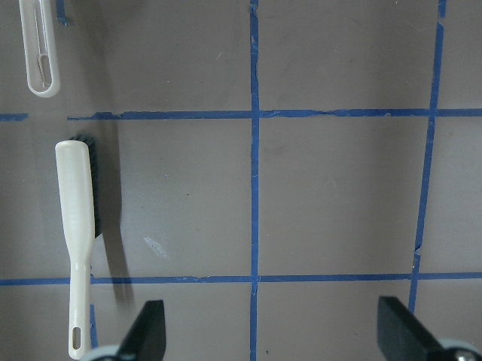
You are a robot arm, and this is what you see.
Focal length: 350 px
move to the brush handle @ x=79, y=312 in tool frame (millimetres): 220 left, 137 down, 266 forward
